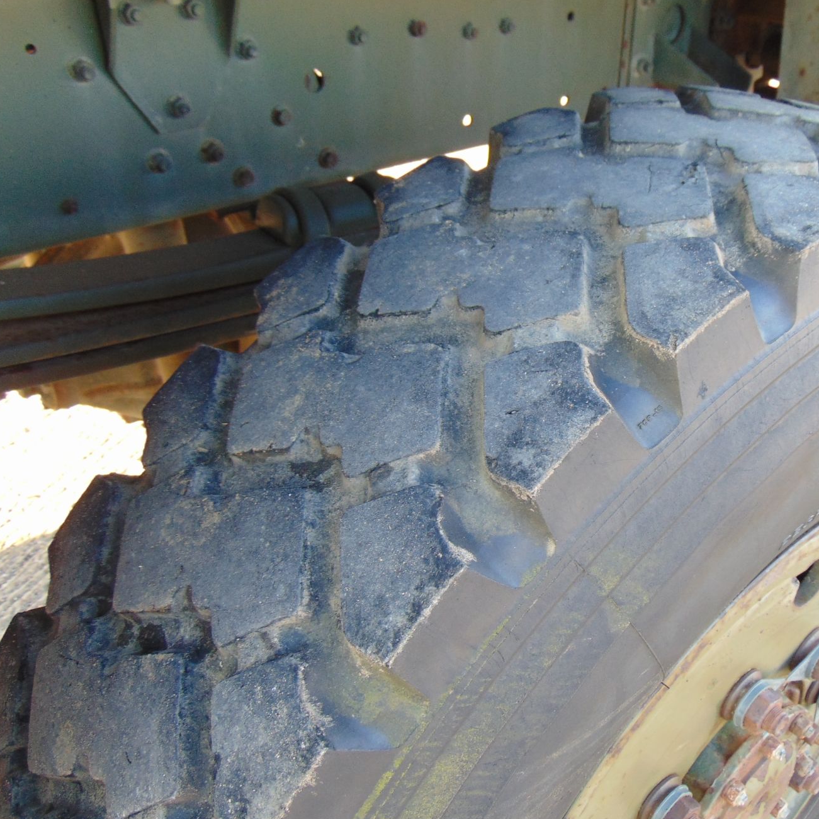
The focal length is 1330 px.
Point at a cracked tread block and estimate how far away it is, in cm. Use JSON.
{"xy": [477, 275], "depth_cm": 80.0}
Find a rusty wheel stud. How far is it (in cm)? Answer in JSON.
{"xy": [678, 818], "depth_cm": 87.9}
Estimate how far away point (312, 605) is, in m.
0.704
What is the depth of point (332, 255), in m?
0.884
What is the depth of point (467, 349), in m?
0.771
